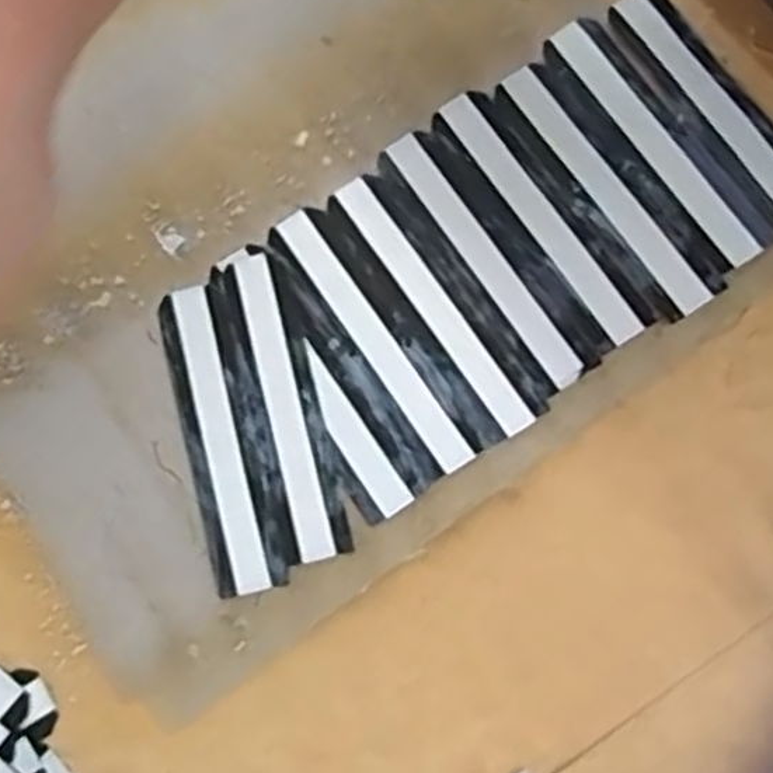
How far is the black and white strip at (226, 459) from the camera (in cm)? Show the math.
Endpoints: (187, 289), (262, 591)
Physical size ~ 14.0 cm
Size in the image = sqrt((262 - 187)**2 + (591 - 289)**2) = 311 px
Focal length ~ 930 px
Distance from the camera = focal length * physical size / size in the image = 930 * 14.0 / 311 = 41.9 cm
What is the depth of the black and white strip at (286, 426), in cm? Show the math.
Endpoints: (241, 250), (324, 558)
Physical size ~ 14.4 cm
Size in the image = sqrt((324 - 241)**2 + (558 - 250)**2) = 319 px
Distance from the camera = focal length * physical size / size in the image = 930 * 14.4 / 319 = 42.0 cm
